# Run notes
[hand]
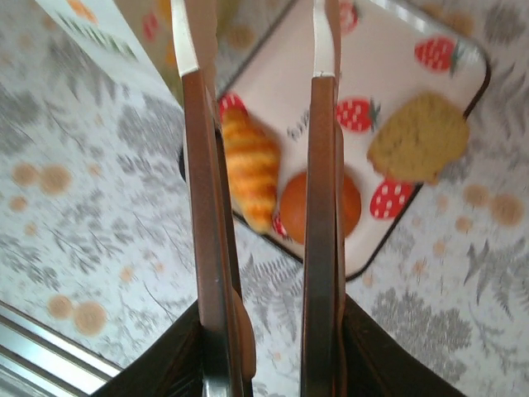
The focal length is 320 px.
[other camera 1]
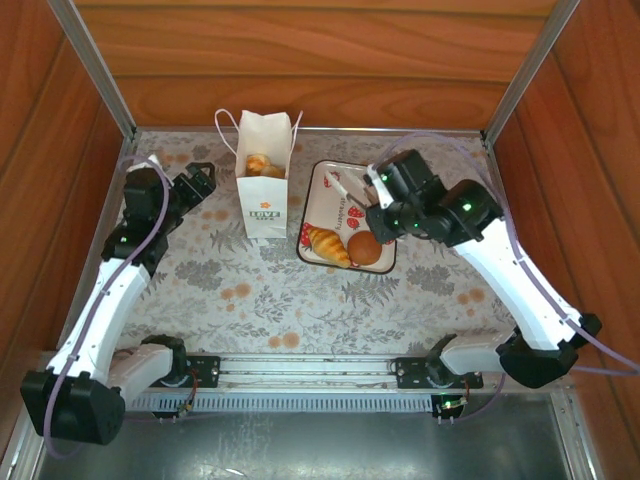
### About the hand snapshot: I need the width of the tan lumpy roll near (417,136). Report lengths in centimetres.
8.5 cm

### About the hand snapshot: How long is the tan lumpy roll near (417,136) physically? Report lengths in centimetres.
11.9 cm

